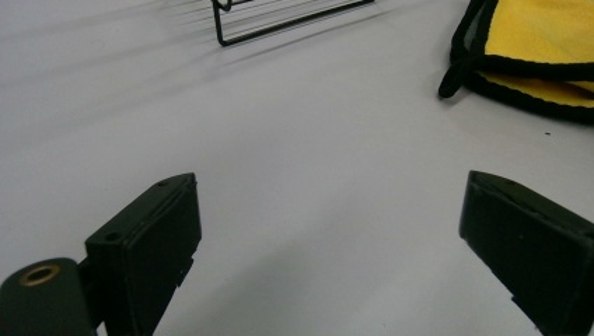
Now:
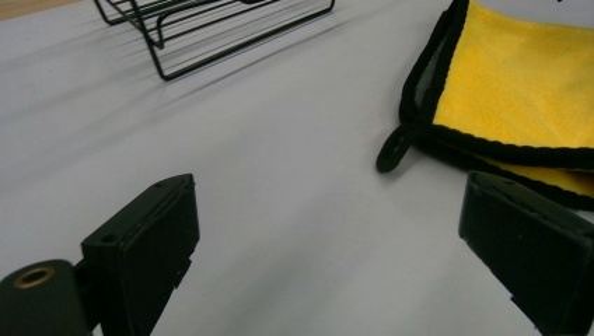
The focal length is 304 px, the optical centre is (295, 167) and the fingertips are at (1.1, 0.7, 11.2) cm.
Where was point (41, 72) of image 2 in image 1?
[109, 30]
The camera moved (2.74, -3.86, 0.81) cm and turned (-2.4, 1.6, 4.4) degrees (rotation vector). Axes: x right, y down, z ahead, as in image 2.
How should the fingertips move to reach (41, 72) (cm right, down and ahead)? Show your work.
In image 1: (109, 30)
Lens distortion: small
With the camera's turn undone = (109, 30) rotated by (2.4, -1.6, -4.4) degrees = (82, 27)
Parallax in y = 27 - 72 = -45 px
Pixels from centre = 27 - 167 = -140 px
Depth = (focal length * move down - pixels from centre * move ahead) / parallax = (304 * (-3.86) - (-140) * 0.81) / (-45) = (-1173.44 - (-113.4)) / (-45) = -1060.04 / (-45) = 23.6 cm
Right of the camera: about -20.0 cm
Down from the camera: about -7.5 cm
Offset = (right, down, depth) - fingertips = (-20.0, -7.5, 23.6) - (1.1, 0.7, 11.2) = (-21.1, -8.2, 12.4) cm
Between the fingers? no
